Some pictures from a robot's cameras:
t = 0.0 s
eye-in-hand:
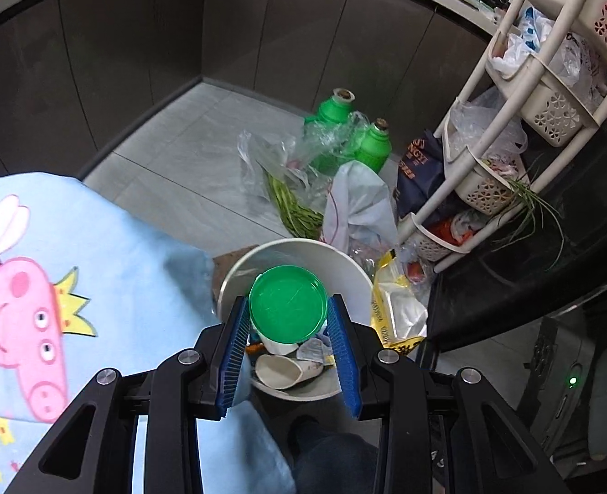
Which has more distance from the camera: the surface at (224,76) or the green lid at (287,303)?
the surface at (224,76)
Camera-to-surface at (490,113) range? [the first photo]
about 0.593 m
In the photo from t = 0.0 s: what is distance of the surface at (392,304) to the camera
about 0.217 m
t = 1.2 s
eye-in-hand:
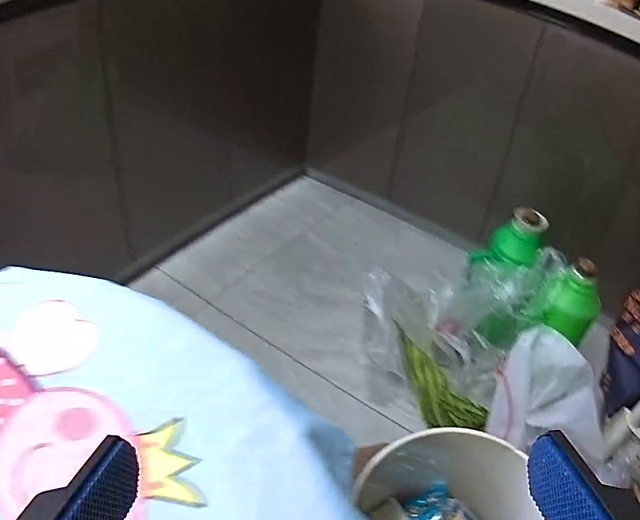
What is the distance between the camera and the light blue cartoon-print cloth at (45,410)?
about 0.289 m
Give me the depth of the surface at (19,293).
about 0.369 m
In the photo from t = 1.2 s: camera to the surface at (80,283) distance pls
about 0.384 m
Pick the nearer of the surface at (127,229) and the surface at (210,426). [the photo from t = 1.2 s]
the surface at (210,426)
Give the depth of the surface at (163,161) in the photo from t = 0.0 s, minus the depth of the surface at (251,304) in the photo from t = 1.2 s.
-0.244 m
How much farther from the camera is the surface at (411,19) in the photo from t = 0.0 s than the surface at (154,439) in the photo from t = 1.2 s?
0.392 m
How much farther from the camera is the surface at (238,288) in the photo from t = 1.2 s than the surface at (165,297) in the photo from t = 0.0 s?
1.034 m
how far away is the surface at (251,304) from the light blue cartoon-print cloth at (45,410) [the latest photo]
about 0.897 m
